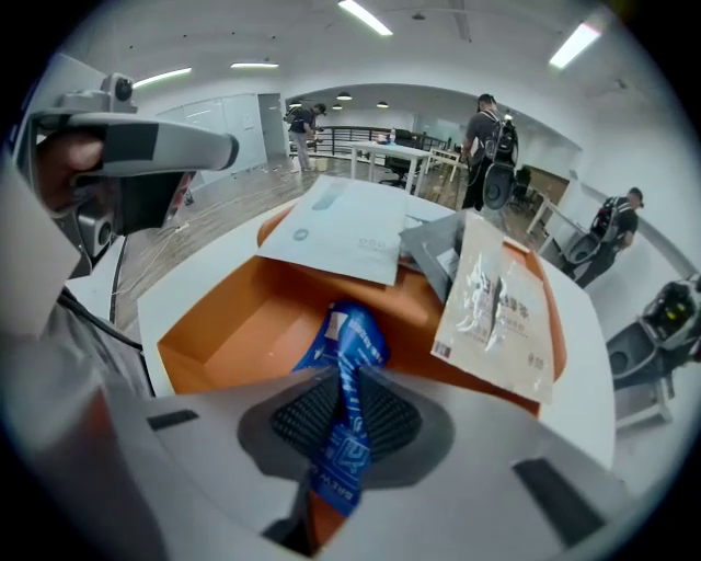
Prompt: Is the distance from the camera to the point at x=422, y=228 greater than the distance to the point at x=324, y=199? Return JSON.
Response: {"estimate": false}

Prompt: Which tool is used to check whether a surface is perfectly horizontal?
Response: A spirit level

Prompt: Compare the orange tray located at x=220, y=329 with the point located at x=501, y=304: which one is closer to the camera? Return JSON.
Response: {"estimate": "point located at x=501, y=304"}

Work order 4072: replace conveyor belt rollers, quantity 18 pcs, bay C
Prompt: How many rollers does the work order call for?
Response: 18 pcs

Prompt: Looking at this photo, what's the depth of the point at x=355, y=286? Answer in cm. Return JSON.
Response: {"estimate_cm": 9.9}

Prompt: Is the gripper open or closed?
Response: It is closed on a blue packet.

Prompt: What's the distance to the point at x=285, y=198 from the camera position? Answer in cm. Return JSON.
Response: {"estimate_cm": 223.5}

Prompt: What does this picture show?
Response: A gripper holds a blue printed packet over an orange bin with other flat packets on a white table, while people wearing backpack gear stand around a large bright room.

